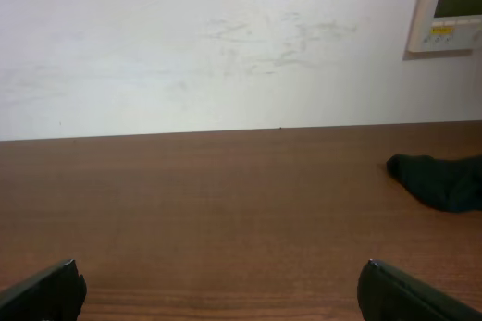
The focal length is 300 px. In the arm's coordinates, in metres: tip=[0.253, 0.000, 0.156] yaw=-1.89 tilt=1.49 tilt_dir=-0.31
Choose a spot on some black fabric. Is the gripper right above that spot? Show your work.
Black fabric: pixel (467, 184)
Going straight down, the gripper lands: below the image
Offset right in the image ≈ 0.300 m
Offset up in the image ≈ 0.248 m
Image right, in the arm's axes = (cos(yaw), sin(yaw)) = (cos(-1.89), sin(-1.89)) = (-0.314, -0.949)
Image up, in the arm's axes = (-sin(yaw), cos(yaw)) = (0.949, -0.314)
Move = offset right * image right + offset up * image up = 0.300 * (-0.314, -0.949) + 0.248 * (0.949, -0.314) = (0.141, -0.363) m
Target = tip + move = (0.253, 0.000) + (0.141, -0.363) = (0.394, -0.363) m
Distance to move = sqrt(0.141^2 + (-0.363)^2) = 0.389 m
Lined up (within 0.02 m)? 0.389 >= 0.02, so no
